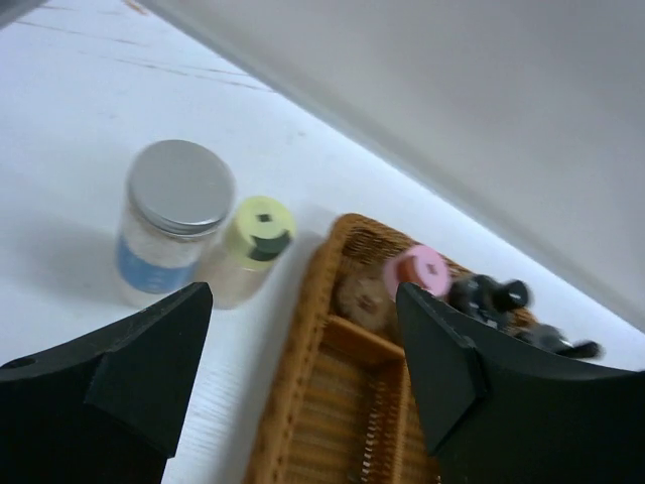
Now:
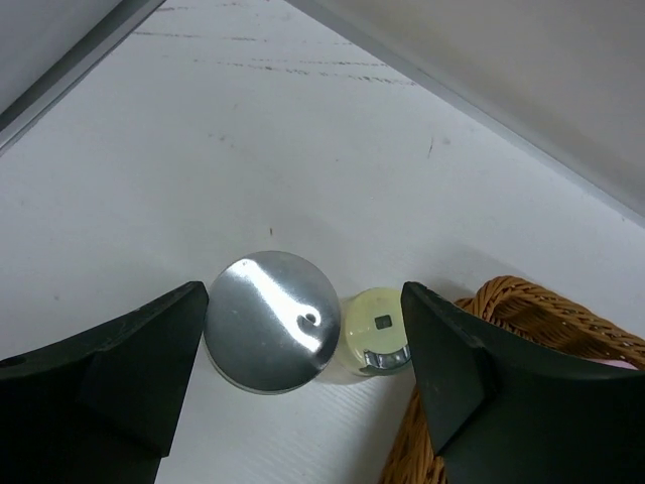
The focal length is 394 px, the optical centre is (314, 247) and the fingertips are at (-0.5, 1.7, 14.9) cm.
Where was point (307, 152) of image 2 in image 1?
[189, 132]
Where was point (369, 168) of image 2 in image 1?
[242, 148]
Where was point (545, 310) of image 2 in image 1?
[381, 237]
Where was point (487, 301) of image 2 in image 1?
[339, 230]
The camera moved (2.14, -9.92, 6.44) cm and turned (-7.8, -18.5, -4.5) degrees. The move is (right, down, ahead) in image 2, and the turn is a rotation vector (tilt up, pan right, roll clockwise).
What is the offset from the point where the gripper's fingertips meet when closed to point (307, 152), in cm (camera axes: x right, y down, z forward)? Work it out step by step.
Same point in image 1: (189, 132)
Lens distortion: small
Without the rotation = (189, 132) rotated by (7.8, 18.5, 4.5) degrees = (329, 73)
Disparity in y = 73 - 152 = -79 px
Pixels from centre = 73 - 247 = -174 px
Depth = (focal length · move down - pixels from centre · move ahead) / disparity = (394 · (-9.92) - (-174) · 6.44) / (-79) = (-3908.48 - (-1120.56)) / (-79) = -2787.92 / (-79) = 35.3 cm
Right of the camera = (x - centre x) · depth / focal length = (307 - 314) · 35.3 / 394 = -0.6 cm
Down from the camera = (y - centre y) · depth / focal length = (152 - 247) · 35.3 / 394 = -8.5 cm
From the fingertips = (right, down, depth) - fingertips = (-0.6, -8.5, 35.3) - (-0.5, 1.7, 14.9) = (-0.1, -10.2, 20.4) cm
If I closed now, would that point be between the fingertips? no
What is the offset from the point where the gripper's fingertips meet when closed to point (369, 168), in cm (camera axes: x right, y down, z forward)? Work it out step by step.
Same point in image 1: (242, 148)
Lens distortion: small
Without the rotation = (242, 148) rotated by (7.8, 18.5, 4.5) degrees = (381, 88)
Disparity in y = 88 - 168 = -80 px
Pixels from centre = 88 - 247 = -159 px
Depth = (focal length · move down - pixels from centre · move ahead) / disparity = (394 · (-9.92) - (-159) · 6.44) / (-80) = (-3908.48 - (-1023.96)) / (-80) = -2884.52 / (-80) = 36.1 cm
Right of the camera = (x - centre x) · depth / focal length = (369 - 314) · 36.1 / 394 = 5.0 cm
Down from the camera = (y - centre y) · depth / focal length = (168 - 247) · 36.1 / 394 = -7.2 cm
From the fingertips = (right, down, depth) - fingertips = (5.0, -7.2, 36.1) - (-0.5, 1.7, 14.9) = (5.5, -8.9, 21.2) cm
If I closed now, would that point be between the fingertips? no
